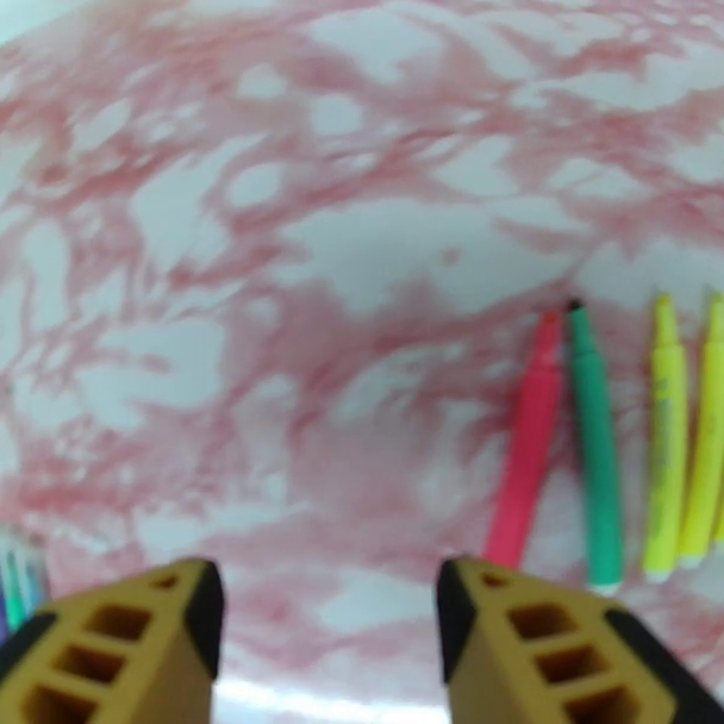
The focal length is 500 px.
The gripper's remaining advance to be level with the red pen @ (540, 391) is 9.1 cm.
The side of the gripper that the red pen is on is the right.
